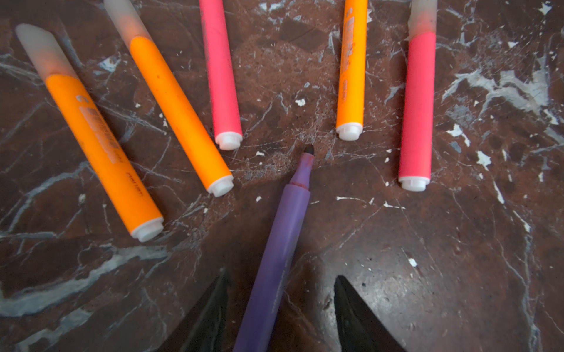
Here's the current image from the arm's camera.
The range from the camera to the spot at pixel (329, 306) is 11.0 centimeters.
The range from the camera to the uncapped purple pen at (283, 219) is 10.4 centimeters.
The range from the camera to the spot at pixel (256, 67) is 13.2 centimeters.
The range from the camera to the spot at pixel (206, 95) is 12.6 centimeters.
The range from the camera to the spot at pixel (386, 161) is 12.7 centimeters.
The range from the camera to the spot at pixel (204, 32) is 12.1 centimeters.
